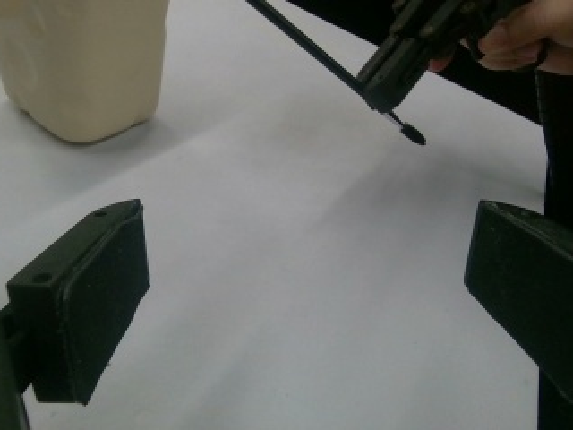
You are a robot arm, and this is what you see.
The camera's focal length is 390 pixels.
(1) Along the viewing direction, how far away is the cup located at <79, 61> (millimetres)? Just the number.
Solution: 204
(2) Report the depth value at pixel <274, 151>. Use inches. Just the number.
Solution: 12.2
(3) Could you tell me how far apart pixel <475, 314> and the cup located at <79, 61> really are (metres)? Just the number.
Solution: 0.278
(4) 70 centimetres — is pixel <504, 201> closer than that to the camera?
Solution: yep
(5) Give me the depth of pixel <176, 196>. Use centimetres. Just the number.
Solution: 24.4
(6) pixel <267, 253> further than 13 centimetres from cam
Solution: yep
